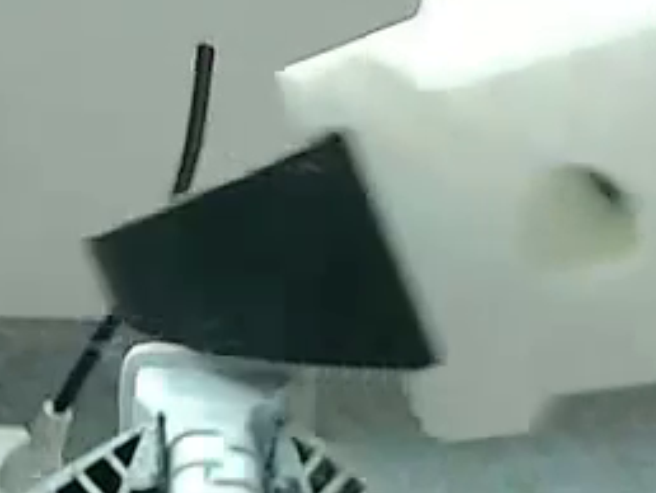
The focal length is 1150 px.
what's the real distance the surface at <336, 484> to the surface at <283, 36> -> Straight line: 16.3 in.
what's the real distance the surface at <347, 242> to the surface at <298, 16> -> Straight line: 15.0 in.
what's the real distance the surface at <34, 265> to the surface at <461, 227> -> Straight line: 15.2 in.
